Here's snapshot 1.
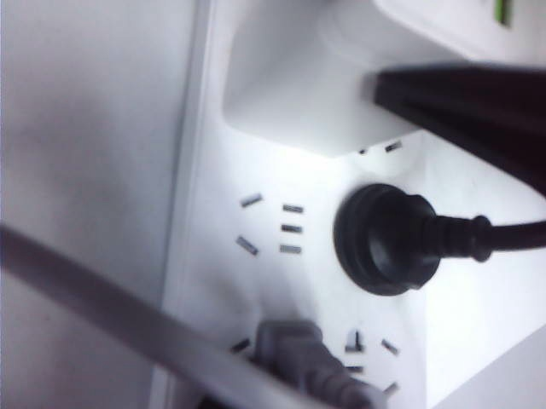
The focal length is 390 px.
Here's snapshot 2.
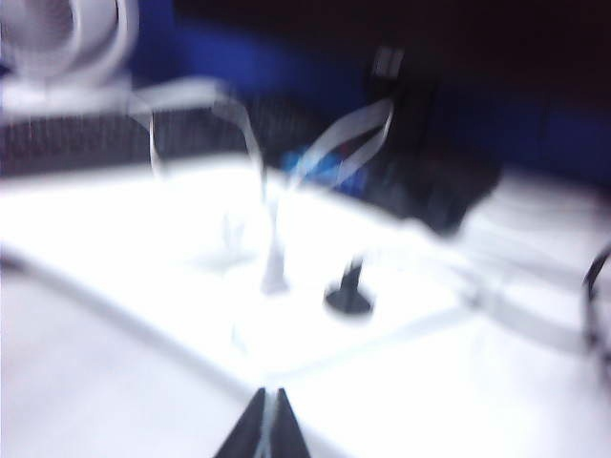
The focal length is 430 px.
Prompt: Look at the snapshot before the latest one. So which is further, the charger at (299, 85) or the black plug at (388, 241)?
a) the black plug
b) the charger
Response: a)

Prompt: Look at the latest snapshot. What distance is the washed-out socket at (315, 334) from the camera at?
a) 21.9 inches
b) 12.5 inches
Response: b)

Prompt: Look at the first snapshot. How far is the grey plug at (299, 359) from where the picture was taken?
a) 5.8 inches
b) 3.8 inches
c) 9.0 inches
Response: b)

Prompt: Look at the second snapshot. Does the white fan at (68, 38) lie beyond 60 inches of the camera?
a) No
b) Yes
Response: a)

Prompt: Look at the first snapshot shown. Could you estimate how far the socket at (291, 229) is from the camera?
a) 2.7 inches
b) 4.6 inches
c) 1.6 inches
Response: b)

